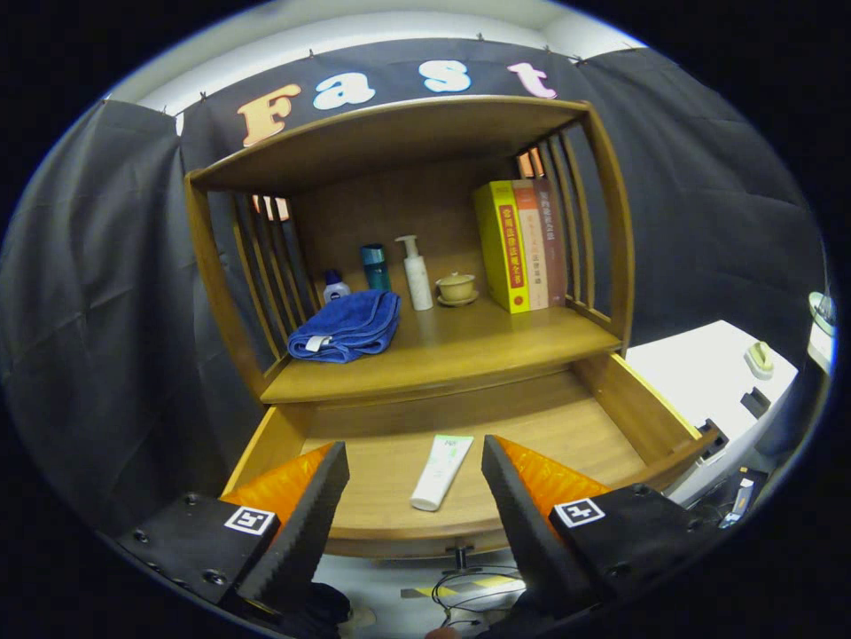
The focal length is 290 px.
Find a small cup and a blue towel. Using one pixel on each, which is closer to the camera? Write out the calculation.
Small cup: pixel (458, 287), depth ~ 62.5 cm
Blue towel: pixel (355, 320), depth ~ 49.1 cm
Compare the depths: 49.1 < 62.5
Closer to the camera: blue towel
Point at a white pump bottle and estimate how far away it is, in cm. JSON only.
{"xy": [415, 263], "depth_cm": 64.1}
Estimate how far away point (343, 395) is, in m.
0.388
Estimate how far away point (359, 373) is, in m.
0.429
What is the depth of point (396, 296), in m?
0.551
